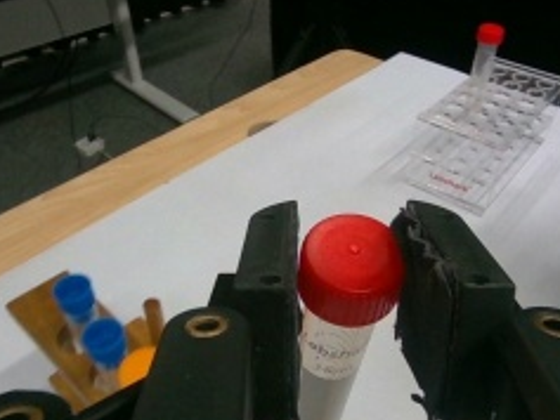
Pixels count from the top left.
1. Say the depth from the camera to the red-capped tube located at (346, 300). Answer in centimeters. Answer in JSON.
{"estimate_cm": 8.7}
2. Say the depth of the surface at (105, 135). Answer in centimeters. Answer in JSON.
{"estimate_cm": 169.1}
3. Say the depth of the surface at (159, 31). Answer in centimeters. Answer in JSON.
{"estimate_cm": 236.5}
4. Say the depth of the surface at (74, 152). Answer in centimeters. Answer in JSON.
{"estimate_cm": 163.2}
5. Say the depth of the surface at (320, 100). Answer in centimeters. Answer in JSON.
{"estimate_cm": 60.9}
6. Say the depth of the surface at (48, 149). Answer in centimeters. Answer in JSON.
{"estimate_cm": 164.2}
